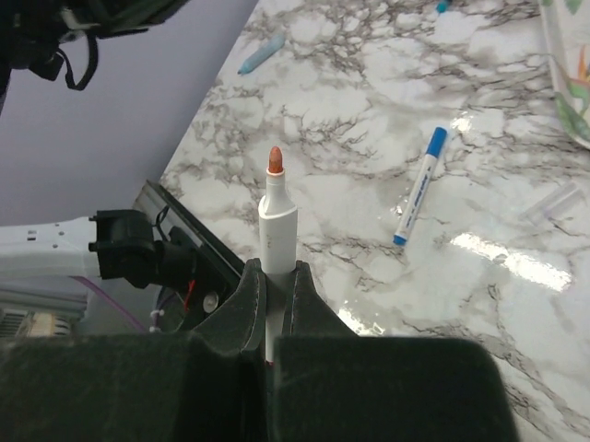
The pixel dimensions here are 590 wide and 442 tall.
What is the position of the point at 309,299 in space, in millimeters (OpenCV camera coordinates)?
(3, 21, 100)

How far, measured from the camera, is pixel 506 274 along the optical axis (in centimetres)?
28.5

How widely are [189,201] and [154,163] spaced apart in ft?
0.599

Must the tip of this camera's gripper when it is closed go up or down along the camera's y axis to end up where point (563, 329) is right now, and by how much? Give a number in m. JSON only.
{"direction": "down", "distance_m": 0.055}

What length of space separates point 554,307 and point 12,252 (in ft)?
1.714

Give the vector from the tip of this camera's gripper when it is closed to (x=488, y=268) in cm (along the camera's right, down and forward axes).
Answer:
(16.3, 1.8, 14.7)

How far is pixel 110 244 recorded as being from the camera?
0.426 metres

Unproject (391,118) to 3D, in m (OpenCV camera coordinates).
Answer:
(0.106, -0.118, 0.407)

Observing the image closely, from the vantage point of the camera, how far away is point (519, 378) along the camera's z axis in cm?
25.9

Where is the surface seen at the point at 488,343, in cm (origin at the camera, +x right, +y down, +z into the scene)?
(14.8, 9.3, 27.8)

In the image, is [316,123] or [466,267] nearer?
[466,267]

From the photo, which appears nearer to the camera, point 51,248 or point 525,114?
point 525,114

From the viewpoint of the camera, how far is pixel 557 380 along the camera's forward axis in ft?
0.806

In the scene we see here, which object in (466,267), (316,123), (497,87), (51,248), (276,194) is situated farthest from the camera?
(316,123)

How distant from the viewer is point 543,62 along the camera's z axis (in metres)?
0.320

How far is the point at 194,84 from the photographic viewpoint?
72.5 centimetres

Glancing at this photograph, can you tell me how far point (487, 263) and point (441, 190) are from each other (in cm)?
8.2

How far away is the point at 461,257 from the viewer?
1.022 feet

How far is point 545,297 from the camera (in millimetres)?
265

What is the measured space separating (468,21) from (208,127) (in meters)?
0.448

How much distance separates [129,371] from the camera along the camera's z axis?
3.3 cm

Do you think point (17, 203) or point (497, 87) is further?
point (17, 203)

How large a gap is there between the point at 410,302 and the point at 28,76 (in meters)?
0.657

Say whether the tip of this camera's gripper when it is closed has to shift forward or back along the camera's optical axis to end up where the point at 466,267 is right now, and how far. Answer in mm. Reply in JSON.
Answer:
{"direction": "forward", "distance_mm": 157}

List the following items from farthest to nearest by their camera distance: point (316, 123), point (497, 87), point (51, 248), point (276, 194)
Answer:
1. point (316, 123)
2. point (51, 248)
3. point (497, 87)
4. point (276, 194)

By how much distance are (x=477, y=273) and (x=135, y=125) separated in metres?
0.648

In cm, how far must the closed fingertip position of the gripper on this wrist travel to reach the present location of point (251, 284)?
3.6
